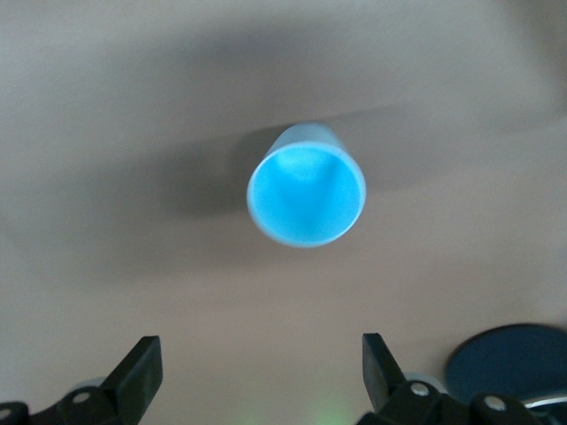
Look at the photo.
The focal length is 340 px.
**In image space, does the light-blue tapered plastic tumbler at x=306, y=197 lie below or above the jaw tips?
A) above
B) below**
A

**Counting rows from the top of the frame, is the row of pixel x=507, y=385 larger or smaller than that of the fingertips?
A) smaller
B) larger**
B

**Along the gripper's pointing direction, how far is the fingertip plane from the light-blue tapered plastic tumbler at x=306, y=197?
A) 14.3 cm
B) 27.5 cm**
A

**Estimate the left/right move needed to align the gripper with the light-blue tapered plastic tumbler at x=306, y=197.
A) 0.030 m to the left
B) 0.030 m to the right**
B

